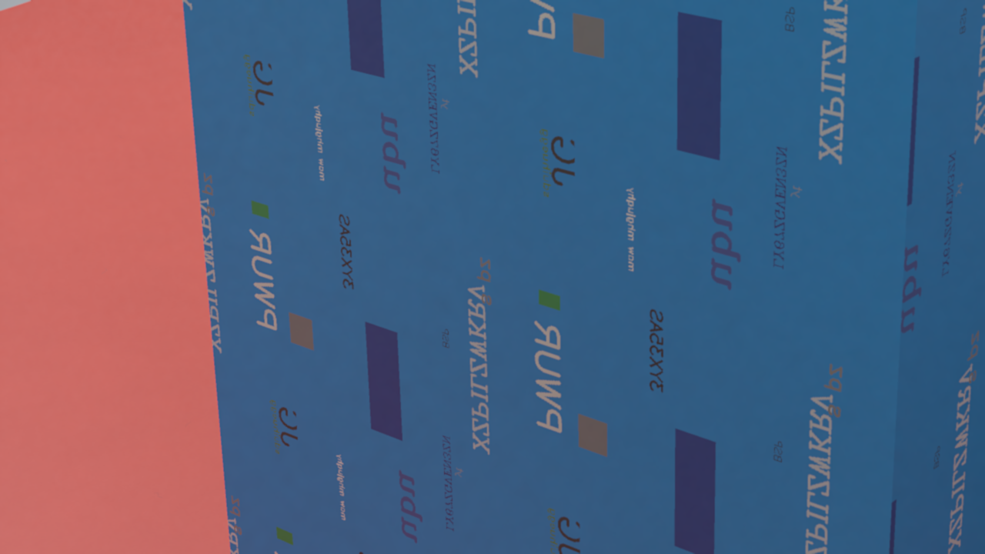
Which is closer to where the photo was taken from, point (308, 454) or point (195, 251)? Answer: point (308, 454)
Give the depth of point (208, 348) relative to the camera. (Unit: millimetres) Number only. Answer: 641
At what distance from the camera does point (655, 406) appear, in millimetres? Number only. Answer: 373
Find the distance between point (792, 365) and point (195, 251). (Unit: millimetres) Number only. Answer: 392
Which of these two is further from the camera: point (792, 365), point (246, 245)? Answer: point (246, 245)
